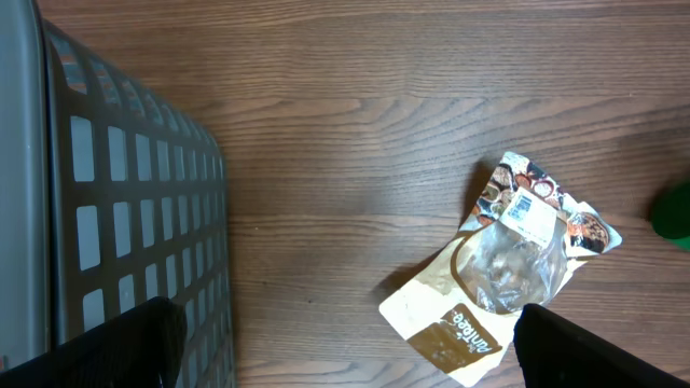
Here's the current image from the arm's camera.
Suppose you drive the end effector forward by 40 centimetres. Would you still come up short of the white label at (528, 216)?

No.

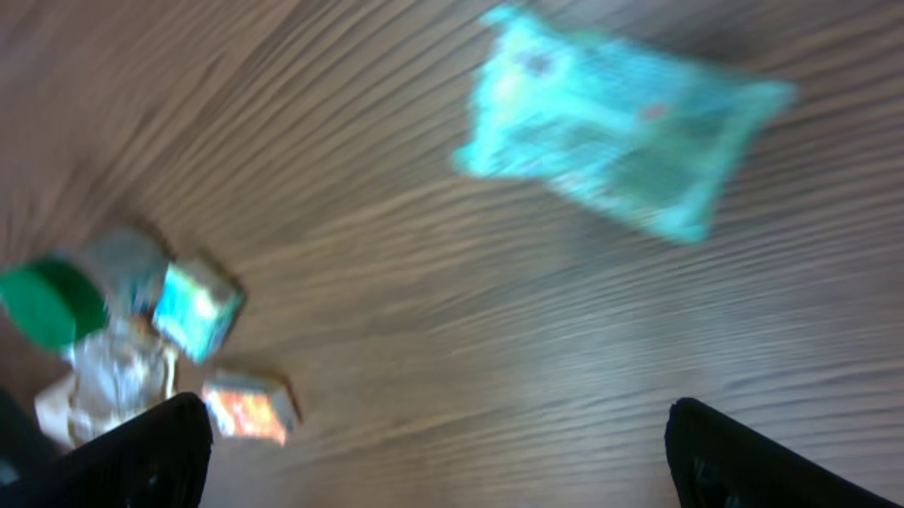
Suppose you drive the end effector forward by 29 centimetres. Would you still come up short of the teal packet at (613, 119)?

No.

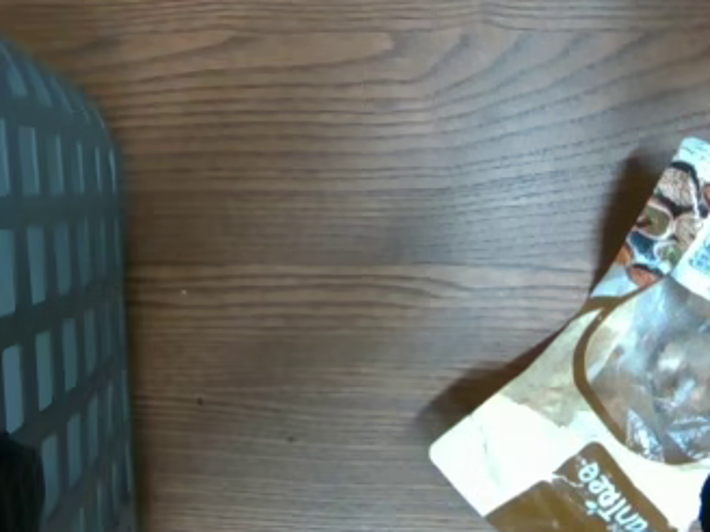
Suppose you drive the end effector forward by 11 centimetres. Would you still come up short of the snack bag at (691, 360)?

Yes.

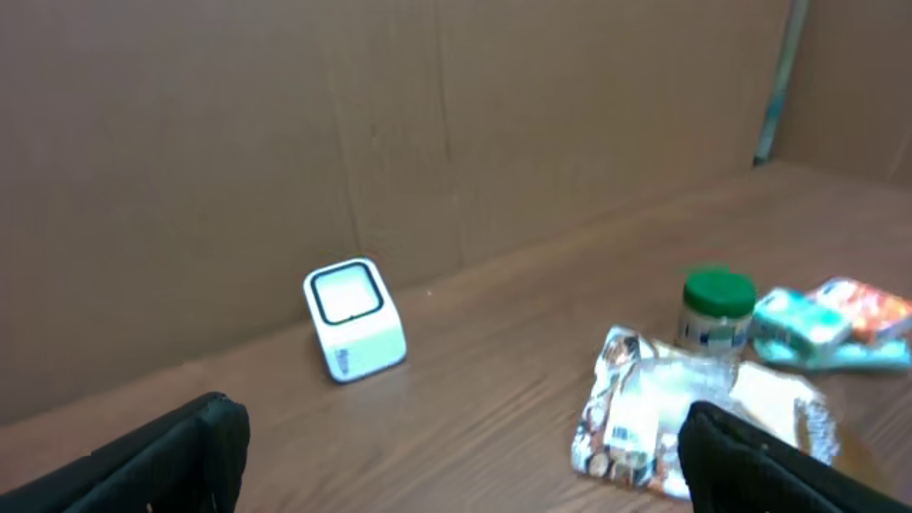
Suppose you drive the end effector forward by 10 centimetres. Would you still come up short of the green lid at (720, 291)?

Yes.

